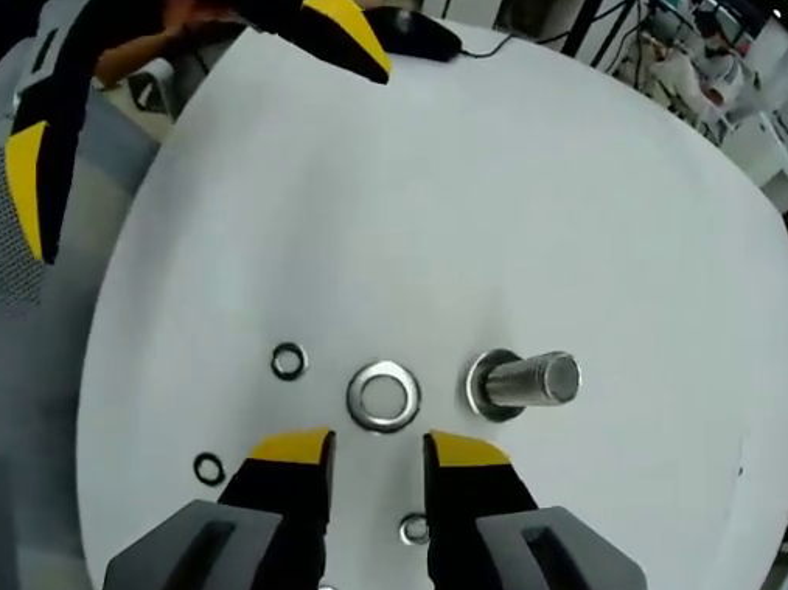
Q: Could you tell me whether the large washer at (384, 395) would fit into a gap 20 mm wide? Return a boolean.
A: false
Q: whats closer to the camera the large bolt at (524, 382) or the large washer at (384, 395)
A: the large bolt
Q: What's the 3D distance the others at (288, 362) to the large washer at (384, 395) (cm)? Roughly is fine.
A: approximately 5 cm
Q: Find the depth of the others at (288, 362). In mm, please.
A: approximately 157 mm
